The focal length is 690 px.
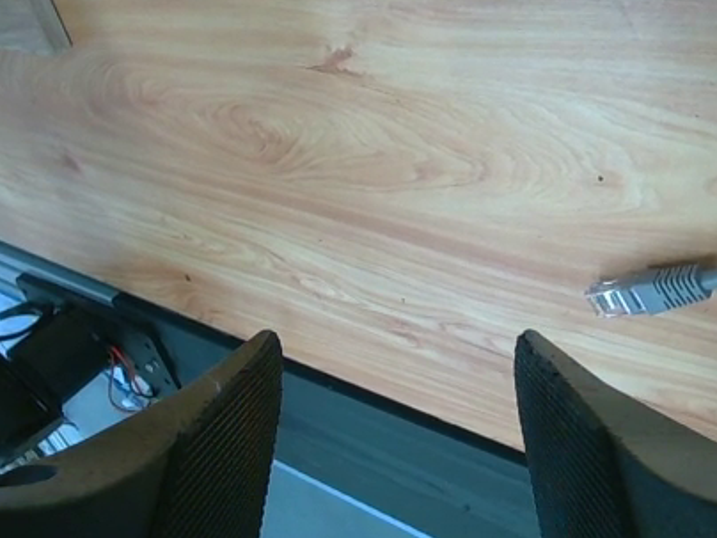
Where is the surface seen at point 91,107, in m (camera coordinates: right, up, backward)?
(-0.150, 0.091, -0.394)

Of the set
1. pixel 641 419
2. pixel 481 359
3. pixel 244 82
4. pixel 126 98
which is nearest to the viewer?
pixel 641 419

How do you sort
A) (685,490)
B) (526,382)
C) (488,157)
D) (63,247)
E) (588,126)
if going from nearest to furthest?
(685,490), (526,382), (588,126), (488,157), (63,247)

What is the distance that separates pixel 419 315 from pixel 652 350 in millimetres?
111

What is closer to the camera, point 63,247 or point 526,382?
point 526,382

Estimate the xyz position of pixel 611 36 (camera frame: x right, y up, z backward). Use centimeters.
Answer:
(7.3, 6.7, -19.1)

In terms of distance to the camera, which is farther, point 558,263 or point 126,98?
point 126,98

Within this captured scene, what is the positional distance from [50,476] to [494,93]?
189 millimetres

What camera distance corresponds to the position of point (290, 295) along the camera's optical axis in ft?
1.287

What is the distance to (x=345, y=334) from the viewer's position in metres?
0.384

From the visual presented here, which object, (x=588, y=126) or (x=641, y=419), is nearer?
(x=641, y=419)

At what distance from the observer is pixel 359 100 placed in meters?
0.266

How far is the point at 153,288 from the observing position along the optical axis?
504 mm

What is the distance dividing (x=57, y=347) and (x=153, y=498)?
1.767 ft

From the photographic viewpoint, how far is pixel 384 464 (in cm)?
44.5

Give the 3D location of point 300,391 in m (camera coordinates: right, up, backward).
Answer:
(-0.037, -0.080, -0.454)

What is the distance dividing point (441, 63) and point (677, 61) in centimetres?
7.9

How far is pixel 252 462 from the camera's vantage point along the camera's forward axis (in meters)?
0.123

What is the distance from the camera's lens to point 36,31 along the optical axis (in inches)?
13.99

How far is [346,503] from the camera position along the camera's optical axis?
521 millimetres

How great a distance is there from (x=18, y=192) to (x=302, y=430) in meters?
0.287

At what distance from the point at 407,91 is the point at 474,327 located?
0.377 feet

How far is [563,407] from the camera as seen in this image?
0.107 meters
